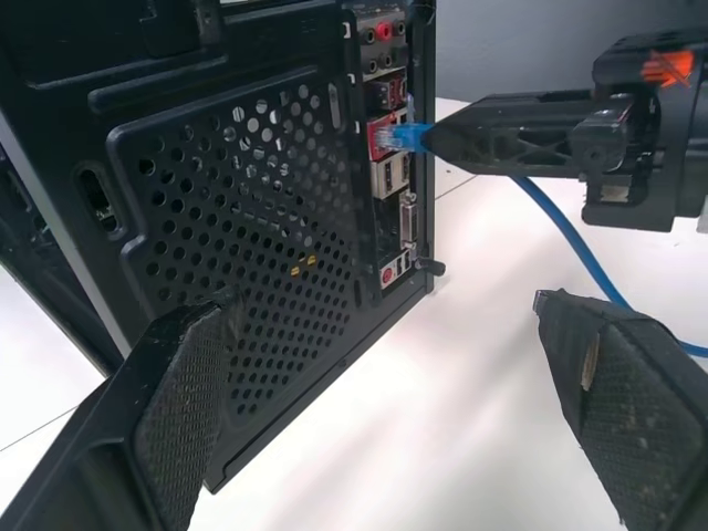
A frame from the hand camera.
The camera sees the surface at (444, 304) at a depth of 0.29m.
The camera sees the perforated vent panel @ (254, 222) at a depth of 0.17m.
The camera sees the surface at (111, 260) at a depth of 0.13m.
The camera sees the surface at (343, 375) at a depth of 0.25m.
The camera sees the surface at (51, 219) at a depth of 0.12m.
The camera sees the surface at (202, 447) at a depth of 0.08m.
